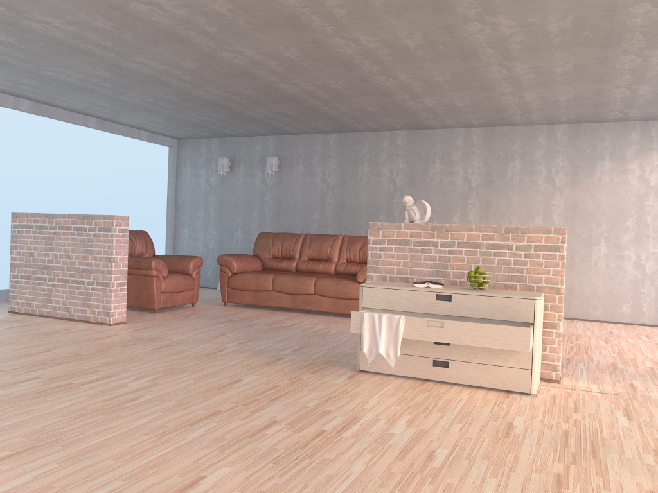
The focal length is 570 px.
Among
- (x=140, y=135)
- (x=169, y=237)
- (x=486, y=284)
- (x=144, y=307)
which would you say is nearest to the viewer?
(x=486, y=284)

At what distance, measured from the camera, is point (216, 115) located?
24.6ft

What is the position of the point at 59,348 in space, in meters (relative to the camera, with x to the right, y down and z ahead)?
(-2.05, 0.78, 4.34)

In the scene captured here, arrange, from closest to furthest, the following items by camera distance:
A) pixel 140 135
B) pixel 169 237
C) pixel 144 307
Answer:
pixel 144 307 < pixel 140 135 < pixel 169 237

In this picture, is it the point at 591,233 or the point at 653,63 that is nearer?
the point at 653,63

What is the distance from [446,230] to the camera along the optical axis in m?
4.15

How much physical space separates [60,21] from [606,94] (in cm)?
502

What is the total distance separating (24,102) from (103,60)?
2.40 m

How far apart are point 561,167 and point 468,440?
5.44 meters

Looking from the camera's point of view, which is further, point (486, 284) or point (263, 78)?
point (263, 78)

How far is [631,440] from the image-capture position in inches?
109

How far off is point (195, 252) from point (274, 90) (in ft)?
13.6

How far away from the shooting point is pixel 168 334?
16.8 ft

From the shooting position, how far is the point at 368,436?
8.81 feet

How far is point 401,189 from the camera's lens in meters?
8.07

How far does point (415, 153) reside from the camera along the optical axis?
798 centimetres

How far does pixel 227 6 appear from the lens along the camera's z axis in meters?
3.87

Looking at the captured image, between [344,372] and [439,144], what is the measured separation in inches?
187

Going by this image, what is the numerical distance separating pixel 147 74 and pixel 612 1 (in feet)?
13.6

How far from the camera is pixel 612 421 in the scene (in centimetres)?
306

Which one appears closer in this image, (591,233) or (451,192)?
(591,233)

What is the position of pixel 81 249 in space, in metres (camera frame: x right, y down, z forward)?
(-2.43, 0.03, 5.59)

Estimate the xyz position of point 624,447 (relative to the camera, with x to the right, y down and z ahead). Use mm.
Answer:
(1387, 941, 2672)
